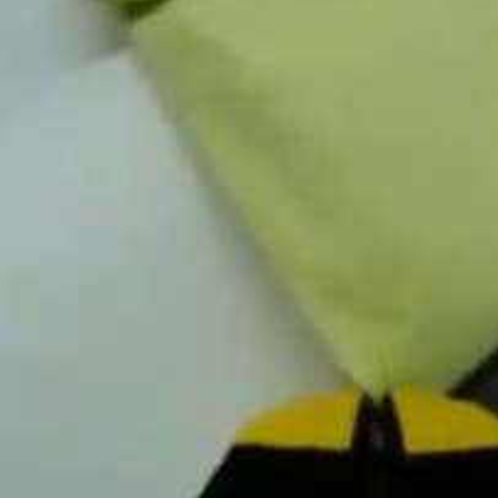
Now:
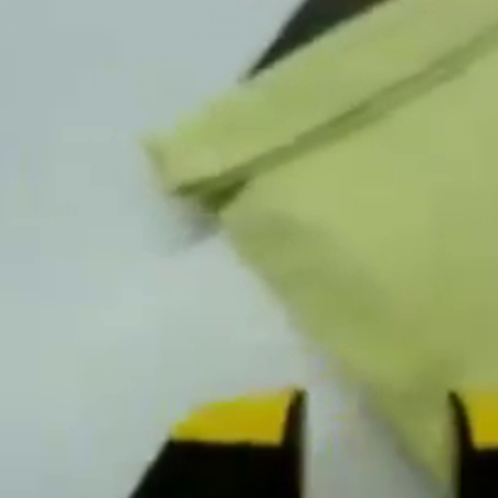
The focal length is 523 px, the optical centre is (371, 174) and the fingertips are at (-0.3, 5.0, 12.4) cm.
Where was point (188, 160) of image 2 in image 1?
out of view
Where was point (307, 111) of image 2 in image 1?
out of view
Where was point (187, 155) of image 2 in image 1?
out of view
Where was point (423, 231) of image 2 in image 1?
[355, 87]
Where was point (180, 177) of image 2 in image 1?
out of view
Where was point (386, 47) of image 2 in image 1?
out of view
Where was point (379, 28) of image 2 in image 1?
out of view
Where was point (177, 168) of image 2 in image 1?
out of view
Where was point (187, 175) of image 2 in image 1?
out of view
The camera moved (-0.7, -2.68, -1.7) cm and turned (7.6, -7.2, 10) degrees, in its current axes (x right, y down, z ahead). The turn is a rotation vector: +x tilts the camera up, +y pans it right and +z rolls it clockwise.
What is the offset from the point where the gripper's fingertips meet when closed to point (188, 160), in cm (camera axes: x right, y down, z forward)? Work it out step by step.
In image 1: out of view, so can't triangulate
Estimated depth ≈ 17.3 cm
Right of the camera ≈ -6.3 cm
Down from the camera ≈ -0.5 cm
From the fingertips = (right, down, depth) - fingertips = (-6.3, -0.5, 17.3) - (-0.3, 5.0, 12.4) = (-6.0, -5.5, 4.9) cm
Between the fingers? no
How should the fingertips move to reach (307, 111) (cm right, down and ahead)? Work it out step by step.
In image 1: out of view, so can't triangulate
Estimated depth ≈ 19.4 cm
Right of the camera = (x - centre x) * depth / focal length = (307 - 371) * 19.4 / 523 = -2.4 cm
Down from the camera = (y - centre y) * depth / focal length = (111 - 174) * 19.4 / 523 = -2.3 cm
From the fingertips = (right, down, depth) - fingertips = (-2.4, -2.3, 19.4) - (-0.3, 5.0, 12.4) = (-2.1, -7.3, 7.0) cm
Between the fingers? no
